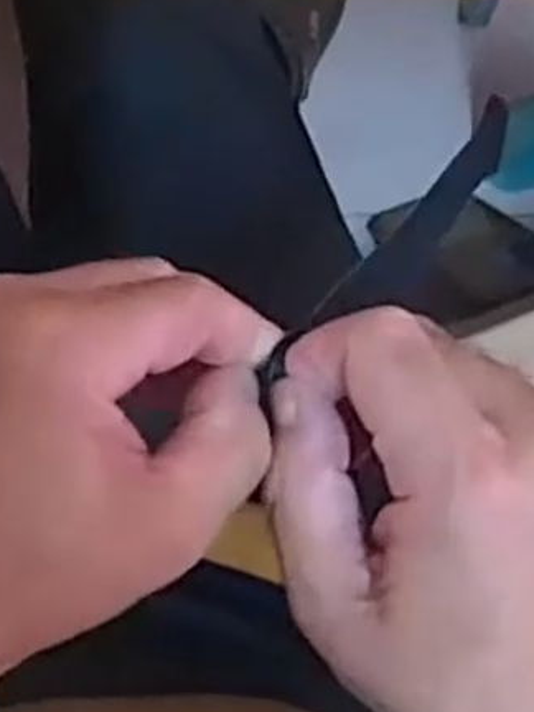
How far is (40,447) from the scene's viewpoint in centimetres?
27.5

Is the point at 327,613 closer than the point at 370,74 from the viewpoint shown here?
Yes

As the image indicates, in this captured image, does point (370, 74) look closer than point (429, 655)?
No

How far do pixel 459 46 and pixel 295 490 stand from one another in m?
0.635

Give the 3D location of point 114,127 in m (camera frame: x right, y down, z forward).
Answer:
(-0.067, -0.101, 0.512)

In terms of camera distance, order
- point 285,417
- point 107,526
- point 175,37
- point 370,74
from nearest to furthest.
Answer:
point 107,526, point 285,417, point 175,37, point 370,74

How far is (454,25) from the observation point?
86.7 centimetres

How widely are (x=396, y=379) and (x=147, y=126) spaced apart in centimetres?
25.9

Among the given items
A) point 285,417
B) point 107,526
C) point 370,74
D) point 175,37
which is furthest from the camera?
point 370,74

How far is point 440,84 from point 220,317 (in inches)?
24.37

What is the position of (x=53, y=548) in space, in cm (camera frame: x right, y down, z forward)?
(-5.1, 4.5, 28.4)

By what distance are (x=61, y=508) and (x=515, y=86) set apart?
0.674 m

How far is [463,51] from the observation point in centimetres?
86.9

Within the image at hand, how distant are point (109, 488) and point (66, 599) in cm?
3.2

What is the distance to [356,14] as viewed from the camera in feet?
2.824

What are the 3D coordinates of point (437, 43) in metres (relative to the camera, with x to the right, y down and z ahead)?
(0.127, -0.233, 0.869)

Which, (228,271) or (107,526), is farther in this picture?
(228,271)

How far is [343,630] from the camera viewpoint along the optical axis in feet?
0.984

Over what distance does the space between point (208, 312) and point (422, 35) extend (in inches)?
24.55

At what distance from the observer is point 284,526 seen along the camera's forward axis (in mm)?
310

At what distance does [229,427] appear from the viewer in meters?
0.302

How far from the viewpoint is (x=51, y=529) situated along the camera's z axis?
0.282m

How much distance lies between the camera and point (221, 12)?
0.505m
